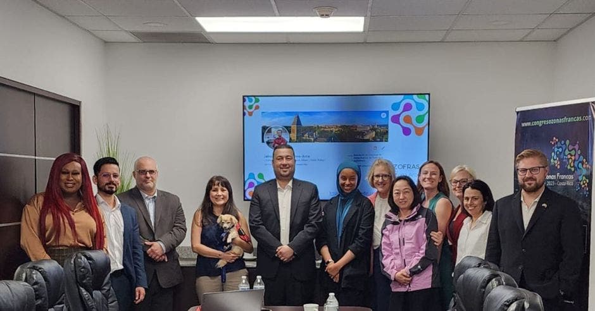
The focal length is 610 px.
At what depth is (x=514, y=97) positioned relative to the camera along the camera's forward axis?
19.4ft

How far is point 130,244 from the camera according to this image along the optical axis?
4.24 metres

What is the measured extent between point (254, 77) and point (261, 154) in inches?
31.2

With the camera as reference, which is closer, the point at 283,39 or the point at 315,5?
the point at 315,5

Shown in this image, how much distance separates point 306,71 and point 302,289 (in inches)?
93.6

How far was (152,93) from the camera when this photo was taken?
605 cm

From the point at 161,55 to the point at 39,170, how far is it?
1837 millimetres

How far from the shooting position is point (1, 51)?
407cm

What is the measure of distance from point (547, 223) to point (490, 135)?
7.48ft

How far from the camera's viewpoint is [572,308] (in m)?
3.74

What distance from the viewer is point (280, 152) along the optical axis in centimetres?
462

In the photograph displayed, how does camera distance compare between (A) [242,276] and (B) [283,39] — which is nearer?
(A) [242,276]

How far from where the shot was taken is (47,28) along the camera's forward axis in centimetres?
474

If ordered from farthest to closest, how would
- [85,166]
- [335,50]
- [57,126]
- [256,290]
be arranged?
[335,50]
[57,126]
[85,166]
[256,290]

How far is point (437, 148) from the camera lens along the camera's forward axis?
5.93 metres

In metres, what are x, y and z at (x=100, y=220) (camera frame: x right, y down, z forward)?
(-1.29, 0.43, 4.02)

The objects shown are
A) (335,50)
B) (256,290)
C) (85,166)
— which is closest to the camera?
(256,290)

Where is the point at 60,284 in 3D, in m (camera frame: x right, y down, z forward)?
(-1.12, 0.61, 2.89)

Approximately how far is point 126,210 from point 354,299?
175cm

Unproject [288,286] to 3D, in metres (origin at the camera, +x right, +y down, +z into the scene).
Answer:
(-0.06, 0.96, 4.48)

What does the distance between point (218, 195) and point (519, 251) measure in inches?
82.3

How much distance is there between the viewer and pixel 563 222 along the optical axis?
12.3 ft

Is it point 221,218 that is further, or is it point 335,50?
point 335,50
